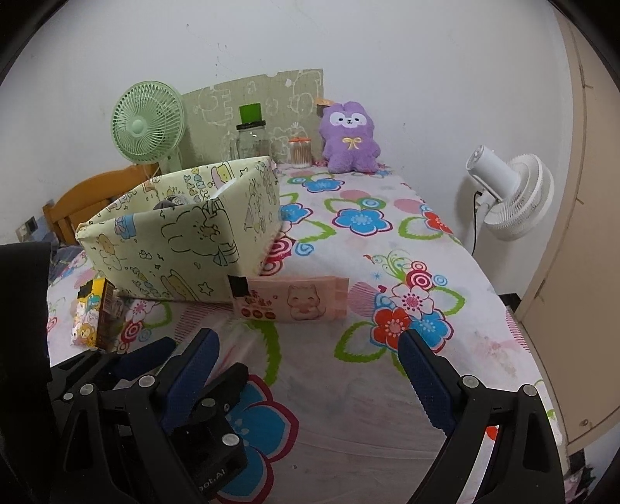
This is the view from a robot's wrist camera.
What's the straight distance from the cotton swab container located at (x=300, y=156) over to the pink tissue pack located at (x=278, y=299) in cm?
50.0 centimeters.

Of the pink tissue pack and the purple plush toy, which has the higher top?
The purple plush toy.

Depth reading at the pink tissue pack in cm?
17.7 centimeters.

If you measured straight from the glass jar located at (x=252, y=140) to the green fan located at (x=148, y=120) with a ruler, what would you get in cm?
26.1 centimeters.

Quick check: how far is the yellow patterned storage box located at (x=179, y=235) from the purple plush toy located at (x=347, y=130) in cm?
48.2 centimeters.

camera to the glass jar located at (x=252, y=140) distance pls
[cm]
49.6 centimeters.

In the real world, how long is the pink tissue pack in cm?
9.0 centimeters.

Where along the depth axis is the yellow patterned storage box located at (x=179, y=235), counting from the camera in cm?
16.0 centimeters.

